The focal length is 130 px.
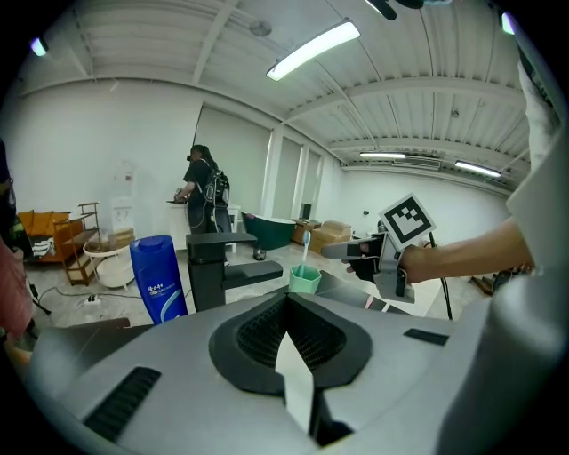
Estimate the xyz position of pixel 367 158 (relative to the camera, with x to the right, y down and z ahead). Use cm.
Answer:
(271.9, -227.6, 381.9)

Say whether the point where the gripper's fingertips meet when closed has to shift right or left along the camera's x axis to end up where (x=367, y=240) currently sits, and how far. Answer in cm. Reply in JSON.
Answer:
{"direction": "right", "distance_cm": 13.0}

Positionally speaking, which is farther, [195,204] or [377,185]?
[377,185]

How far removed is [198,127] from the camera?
5.817ft

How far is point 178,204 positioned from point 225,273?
1.832m

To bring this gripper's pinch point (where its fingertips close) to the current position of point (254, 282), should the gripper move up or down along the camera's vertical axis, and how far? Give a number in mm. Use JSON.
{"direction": "down", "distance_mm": 36}

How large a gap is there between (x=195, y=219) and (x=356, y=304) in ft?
5.333

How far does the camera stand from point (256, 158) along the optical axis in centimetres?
265.4

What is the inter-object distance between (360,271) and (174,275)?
309 millimetres

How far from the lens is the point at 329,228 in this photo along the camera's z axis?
9.486 feet

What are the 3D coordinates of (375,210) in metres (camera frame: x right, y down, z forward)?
(2.984, -0.548, 4.000)

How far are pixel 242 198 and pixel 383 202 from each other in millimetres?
4248

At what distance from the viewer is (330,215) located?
4696 mm

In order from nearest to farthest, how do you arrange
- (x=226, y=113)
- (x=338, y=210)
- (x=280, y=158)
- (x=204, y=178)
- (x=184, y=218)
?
(x=204, y=178), (x=184, y=218), (x=226, y=113), (x=280, y=158), (x=338, y=210)

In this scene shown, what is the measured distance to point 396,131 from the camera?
2053mm

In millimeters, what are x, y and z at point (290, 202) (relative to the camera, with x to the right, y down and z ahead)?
(108, -649, 3532)

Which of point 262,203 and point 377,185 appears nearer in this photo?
point 262,203

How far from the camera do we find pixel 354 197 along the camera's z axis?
447.2 centimetres

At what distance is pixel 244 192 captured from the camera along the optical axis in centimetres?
266.7

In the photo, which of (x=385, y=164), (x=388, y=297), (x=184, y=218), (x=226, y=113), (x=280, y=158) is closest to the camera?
(x=388, y=297)

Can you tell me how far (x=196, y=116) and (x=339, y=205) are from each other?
16.161ft

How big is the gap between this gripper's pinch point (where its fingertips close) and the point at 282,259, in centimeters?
216.8

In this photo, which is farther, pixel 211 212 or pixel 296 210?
pixel 296 210

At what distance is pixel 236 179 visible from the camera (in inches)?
97.98

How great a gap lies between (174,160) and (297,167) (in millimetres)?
2773

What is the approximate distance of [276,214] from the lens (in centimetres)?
330.9

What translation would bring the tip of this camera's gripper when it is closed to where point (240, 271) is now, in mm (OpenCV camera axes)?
(-82, 20, 96)
